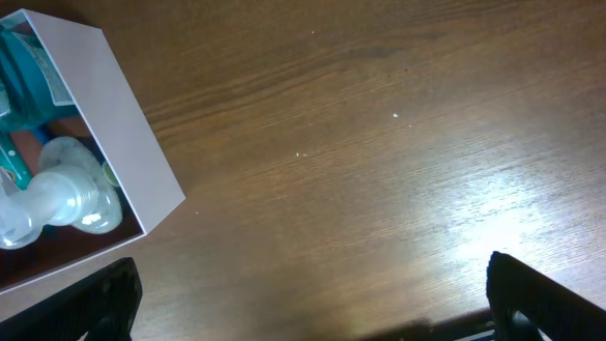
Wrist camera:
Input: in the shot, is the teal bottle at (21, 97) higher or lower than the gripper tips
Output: Higher
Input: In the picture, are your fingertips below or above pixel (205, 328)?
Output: Above
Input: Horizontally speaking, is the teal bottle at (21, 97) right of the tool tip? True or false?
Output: False
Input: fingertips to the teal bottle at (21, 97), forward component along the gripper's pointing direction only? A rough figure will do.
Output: ~6 in
